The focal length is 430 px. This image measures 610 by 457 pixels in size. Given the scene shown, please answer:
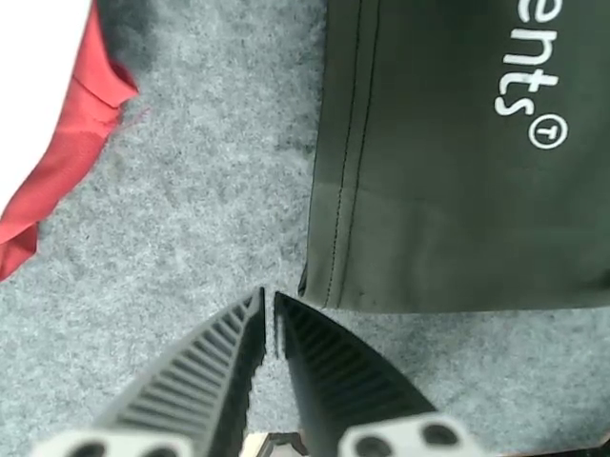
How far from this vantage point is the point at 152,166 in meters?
0.15

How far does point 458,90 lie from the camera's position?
0.488 feet

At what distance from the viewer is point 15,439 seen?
201 millimetres

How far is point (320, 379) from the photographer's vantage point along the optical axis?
9.2 cm

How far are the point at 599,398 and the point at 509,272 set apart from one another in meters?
0.11

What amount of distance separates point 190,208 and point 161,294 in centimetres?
3.9

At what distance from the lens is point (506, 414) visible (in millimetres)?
240

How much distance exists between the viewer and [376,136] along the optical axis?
156mm

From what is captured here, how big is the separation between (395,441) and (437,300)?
0.13 meters

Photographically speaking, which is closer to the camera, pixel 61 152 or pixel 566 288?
pixel 61 152

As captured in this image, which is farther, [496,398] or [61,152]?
[496,398]

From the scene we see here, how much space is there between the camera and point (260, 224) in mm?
169

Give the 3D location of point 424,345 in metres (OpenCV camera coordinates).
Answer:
(0.063, 0.058, 0.215)

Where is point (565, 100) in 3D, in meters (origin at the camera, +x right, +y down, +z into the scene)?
(0.093, -0.044, 0.151)

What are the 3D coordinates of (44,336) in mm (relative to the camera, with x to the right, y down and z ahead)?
(-102, 44, 176)

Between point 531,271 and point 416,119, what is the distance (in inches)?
3.63

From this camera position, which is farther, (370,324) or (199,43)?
(370,324)

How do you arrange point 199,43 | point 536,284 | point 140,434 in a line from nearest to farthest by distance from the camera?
point 140,434
point 199,43
point 536,284

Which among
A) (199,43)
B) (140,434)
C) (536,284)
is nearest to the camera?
(140,434)

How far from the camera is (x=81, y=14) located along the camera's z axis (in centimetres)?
10.4

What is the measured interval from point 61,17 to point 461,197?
0.14 m

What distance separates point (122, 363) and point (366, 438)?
14.5 cm

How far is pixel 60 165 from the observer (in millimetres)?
141
